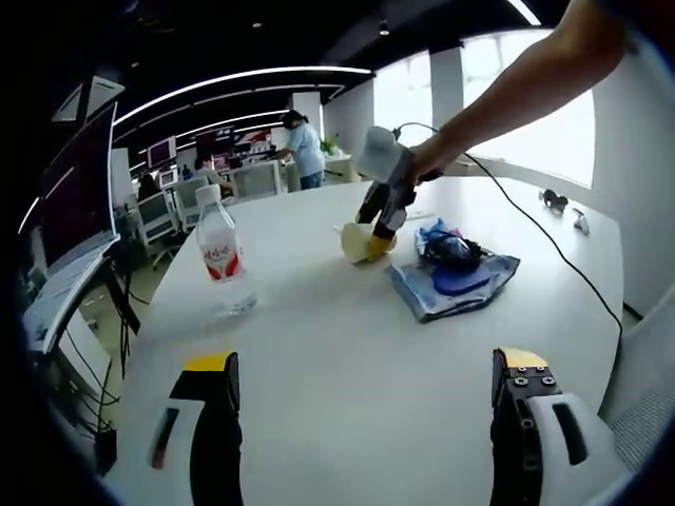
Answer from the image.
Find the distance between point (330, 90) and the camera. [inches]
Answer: 189.0 inches.
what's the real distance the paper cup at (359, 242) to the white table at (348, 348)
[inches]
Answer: 7.0 inches.
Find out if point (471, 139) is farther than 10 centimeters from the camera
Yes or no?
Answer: Yes.
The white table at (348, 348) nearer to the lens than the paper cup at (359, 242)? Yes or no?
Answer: Yes.
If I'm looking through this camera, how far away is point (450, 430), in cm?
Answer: 13.7 centimeters.
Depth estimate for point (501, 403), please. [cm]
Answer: 6.1 centimeters.
